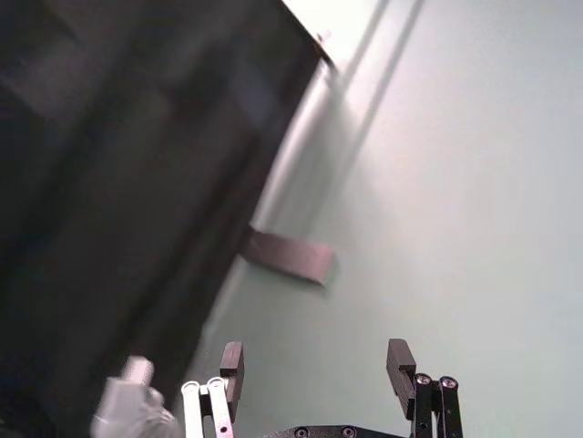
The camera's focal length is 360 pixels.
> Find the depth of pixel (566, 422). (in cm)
Roughly 57.6 centimetres.
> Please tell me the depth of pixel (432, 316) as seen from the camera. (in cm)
Maybe 73.5 centimetres.
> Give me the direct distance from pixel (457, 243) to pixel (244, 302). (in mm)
Estimated: 550 millimetres.
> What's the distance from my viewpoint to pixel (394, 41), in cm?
It's 113.0 centimetres away.
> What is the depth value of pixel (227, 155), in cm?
I'd say 98.2 centimetres.
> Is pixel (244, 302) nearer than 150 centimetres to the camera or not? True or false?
True.
